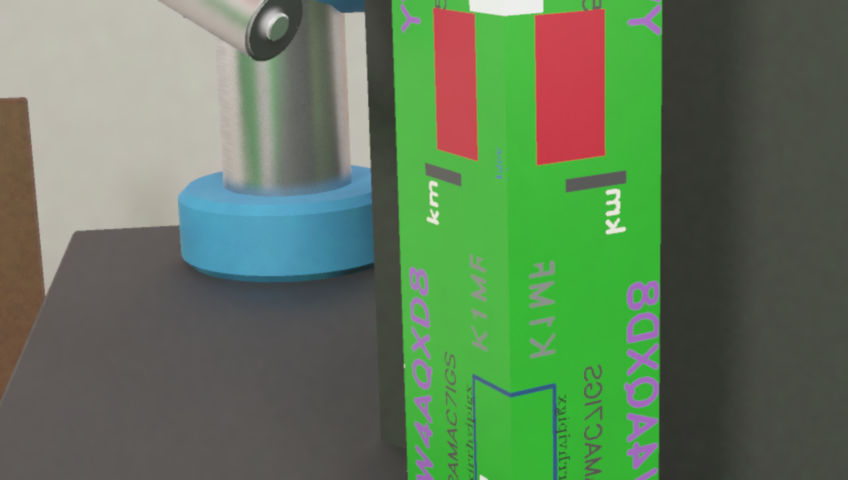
From the camera's point of view, is the point at (256,215) or the point at (202,169) farther away?
the point at (202,169)
Estimate the distance from the camera to the point at (477,178). [cm] A rough figure will do.
32 cm
Compute the norm of the vector from the point at (477,178) to the point at (68,271). [cm] A rough figure will do.
44 cm
how far away is the point at (505,140) from the camera in this shot
[cm] A rough figure will do.
31 cm
Which is the closer of the two, the point at (428,437) or the point at (68,271)?
the point at (428,437)
Let me know the depth of the point at (357,159). [cm] A rough figure will do.
351 cm
